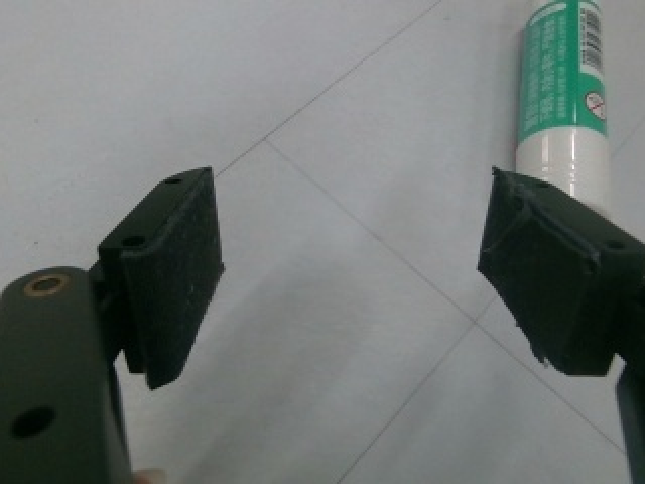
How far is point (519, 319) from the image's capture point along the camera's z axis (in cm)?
9.5

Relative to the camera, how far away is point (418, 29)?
176 millimetres

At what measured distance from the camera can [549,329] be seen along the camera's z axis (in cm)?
8.5

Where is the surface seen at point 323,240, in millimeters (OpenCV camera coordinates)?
(0, 0, 140)

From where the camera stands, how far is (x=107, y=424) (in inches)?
2.00

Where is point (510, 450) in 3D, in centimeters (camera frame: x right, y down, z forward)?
(5.1, 5.6, 11.7)

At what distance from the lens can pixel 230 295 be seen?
5.24 inches

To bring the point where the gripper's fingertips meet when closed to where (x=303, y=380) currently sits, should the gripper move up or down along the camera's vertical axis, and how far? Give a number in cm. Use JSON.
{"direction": "down", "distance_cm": 4.4}

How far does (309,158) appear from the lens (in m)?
0.153

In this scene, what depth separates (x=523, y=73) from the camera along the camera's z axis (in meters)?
0.153

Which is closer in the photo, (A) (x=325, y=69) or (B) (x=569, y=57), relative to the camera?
(B) (x=569, y=57)

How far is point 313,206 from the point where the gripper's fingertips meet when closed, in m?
0.039

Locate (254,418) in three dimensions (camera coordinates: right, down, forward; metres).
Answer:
(-0.018, 0.048, 0.119)

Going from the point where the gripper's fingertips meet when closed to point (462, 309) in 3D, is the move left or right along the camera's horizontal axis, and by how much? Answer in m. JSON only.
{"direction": "right", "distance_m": 0.038}

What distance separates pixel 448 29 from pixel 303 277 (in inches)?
4.72

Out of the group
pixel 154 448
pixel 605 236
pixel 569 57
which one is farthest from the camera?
pixel 569 57

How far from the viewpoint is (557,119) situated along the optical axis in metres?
0.131

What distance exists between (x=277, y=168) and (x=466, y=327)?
0.263ft

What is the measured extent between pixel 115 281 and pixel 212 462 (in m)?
0.065

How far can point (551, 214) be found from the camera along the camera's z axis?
0.085 metres

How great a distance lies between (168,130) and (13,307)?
0.102m

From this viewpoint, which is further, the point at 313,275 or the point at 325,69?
the point at 325,69

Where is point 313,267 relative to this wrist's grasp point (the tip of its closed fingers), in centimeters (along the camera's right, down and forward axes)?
(-0.8, 1.2, 2.9)

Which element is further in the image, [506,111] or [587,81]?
[506,111]

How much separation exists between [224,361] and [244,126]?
3.26 inches

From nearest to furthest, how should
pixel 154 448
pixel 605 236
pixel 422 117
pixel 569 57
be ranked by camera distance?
pixel 605 236 → pixel 154 448 → pixel 569 57 → pixel 422 117
